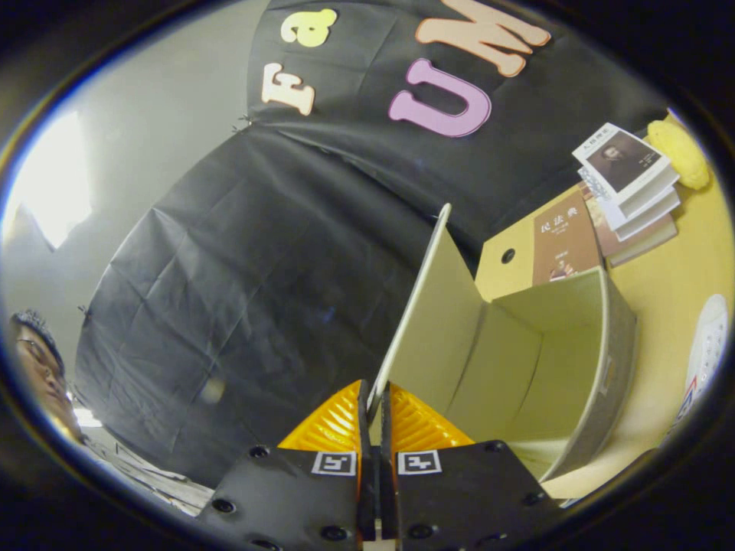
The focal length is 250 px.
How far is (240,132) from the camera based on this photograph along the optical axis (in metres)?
0.943

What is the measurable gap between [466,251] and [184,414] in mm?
1378

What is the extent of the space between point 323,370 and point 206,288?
53.8 centimetres

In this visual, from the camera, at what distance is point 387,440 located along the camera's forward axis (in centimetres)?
7.9

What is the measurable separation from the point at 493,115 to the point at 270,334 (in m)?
1.079

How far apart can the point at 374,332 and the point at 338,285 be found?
0.735 feet

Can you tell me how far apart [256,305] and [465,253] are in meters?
0.853

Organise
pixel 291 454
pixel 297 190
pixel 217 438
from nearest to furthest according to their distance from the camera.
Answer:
pixel 291 454 < pixel 217 438 < pixel 297 190

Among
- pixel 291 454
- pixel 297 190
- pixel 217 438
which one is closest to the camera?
pixel 291 454

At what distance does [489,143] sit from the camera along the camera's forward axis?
2.083 feet

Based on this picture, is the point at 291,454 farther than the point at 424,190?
No

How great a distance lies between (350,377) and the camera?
0.782m

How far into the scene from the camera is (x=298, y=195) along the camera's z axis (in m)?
0.946

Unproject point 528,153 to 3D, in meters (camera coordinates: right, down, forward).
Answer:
(0.500, -0.451, 0.581)

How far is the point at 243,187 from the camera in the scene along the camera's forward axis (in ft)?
2.954

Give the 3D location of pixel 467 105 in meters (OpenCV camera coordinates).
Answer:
(0.298, -0.605, 0.554)

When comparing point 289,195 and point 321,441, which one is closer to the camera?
point 321,441

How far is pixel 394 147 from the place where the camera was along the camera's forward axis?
83.1 centimetres

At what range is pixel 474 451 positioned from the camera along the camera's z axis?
5.9 cm

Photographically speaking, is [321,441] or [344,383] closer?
[321,441]

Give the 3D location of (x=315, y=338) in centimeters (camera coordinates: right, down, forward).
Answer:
(-17.7, 24.1, 80.5)

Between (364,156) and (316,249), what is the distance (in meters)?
0.477

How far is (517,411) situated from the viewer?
0.290 m
